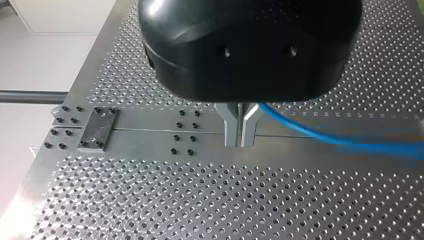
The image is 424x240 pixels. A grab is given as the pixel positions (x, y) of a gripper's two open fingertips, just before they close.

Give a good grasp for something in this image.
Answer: [[301, 140], [307, 125]]

